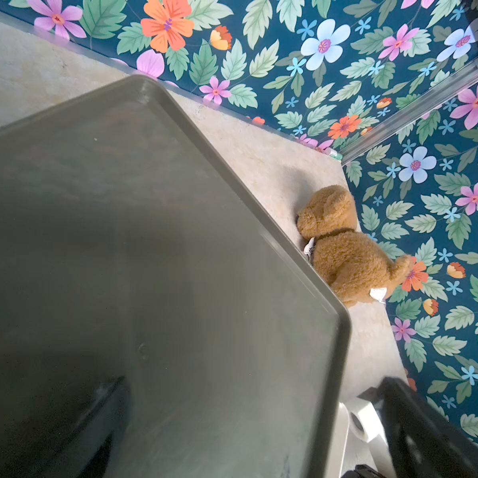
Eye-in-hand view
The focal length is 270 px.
The distance from the fingertips to the brown teddy bear at pixel <349, 259> is 41.2 centimetres.
